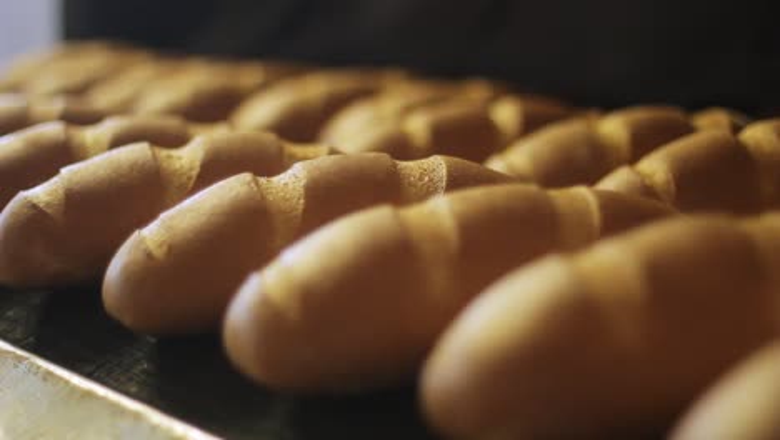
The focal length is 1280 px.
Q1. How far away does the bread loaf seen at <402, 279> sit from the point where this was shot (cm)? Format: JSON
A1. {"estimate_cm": 52.9}

